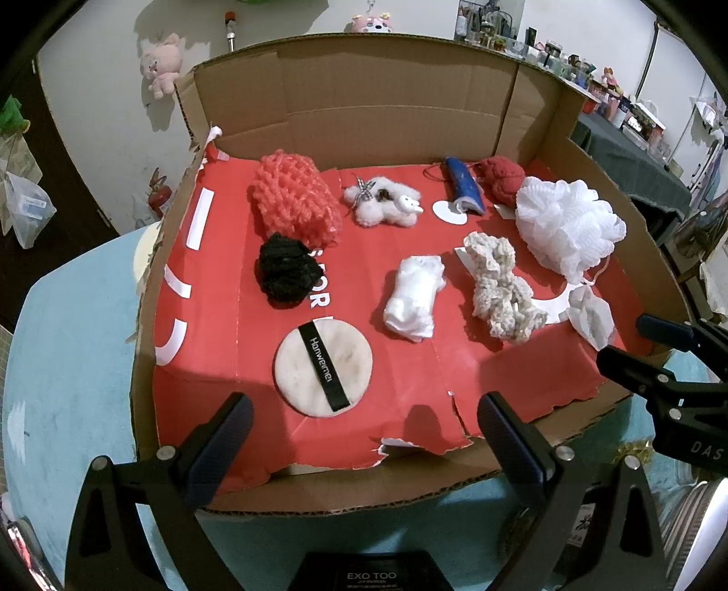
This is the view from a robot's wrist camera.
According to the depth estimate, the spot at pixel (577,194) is 149 millimeters from the camera.
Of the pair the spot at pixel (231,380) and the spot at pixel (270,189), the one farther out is the spot at pixel (270,189).
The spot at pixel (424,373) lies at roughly 155 millimeters from the camera.
